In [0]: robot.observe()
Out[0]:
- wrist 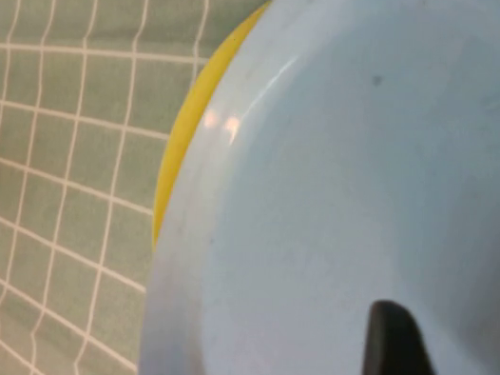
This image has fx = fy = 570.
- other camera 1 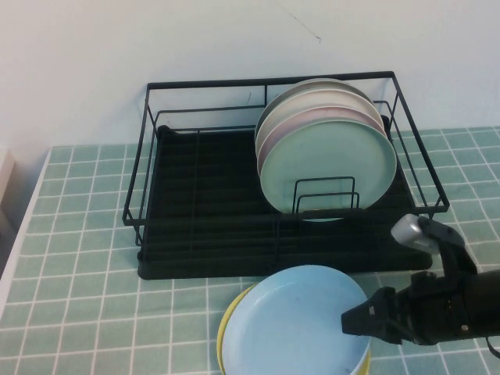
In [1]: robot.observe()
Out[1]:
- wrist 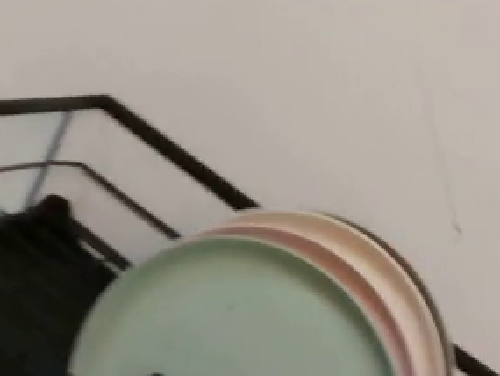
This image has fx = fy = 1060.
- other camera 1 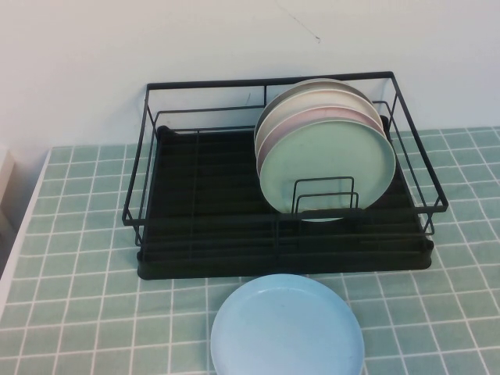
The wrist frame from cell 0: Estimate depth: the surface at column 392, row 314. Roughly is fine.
0.11 m
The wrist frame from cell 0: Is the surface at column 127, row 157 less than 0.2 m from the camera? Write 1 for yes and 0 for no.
0
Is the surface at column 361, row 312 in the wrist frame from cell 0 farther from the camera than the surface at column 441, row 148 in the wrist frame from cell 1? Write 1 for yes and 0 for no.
0
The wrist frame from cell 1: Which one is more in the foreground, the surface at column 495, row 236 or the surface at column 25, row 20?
The surface at column 495, row 236
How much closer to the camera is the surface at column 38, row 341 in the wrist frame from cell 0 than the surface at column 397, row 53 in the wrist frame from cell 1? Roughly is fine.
0.26 m
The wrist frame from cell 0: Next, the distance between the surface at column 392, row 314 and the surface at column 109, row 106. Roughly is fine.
0.25 m
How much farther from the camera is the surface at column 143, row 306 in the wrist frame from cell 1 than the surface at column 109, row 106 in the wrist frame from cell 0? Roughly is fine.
0.20 m
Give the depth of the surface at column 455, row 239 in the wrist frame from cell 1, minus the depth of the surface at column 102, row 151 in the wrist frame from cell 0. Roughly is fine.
0.30 m
